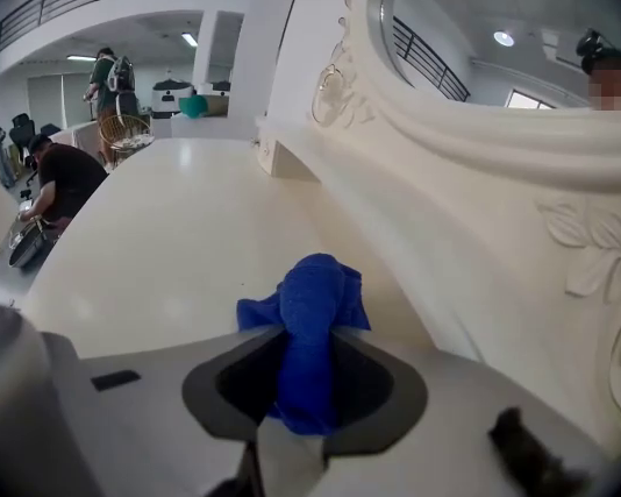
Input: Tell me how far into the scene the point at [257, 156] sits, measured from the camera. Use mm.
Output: 345 millimeters.
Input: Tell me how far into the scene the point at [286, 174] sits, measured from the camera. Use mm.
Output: 316 millimeters.
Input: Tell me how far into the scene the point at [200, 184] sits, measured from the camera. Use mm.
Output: 241 millimeters.
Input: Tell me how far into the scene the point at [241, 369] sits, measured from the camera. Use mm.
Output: 64 millimeters.
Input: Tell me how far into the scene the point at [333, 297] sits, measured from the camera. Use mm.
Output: 105 millimeters.
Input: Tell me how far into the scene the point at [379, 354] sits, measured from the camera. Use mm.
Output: 69 millimeters.
